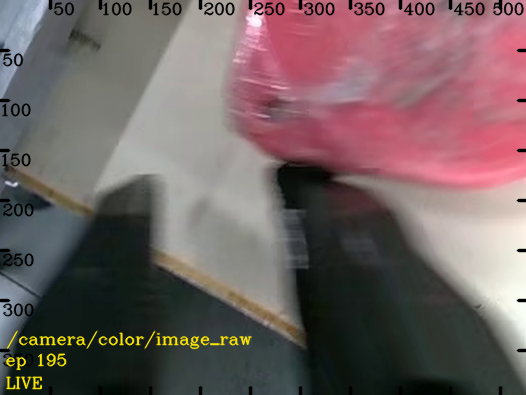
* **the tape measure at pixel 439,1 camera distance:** 3.6 inches
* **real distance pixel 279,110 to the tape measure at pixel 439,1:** 1.1 inches
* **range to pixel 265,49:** 3.6 inches
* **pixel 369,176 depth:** 3.9 inches
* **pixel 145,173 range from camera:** 4.3 inches
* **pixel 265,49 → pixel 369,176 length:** 1.0 inches
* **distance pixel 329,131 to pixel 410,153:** 0.5 inches
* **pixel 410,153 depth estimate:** 3.7 inches
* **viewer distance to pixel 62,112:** 4.3 inches
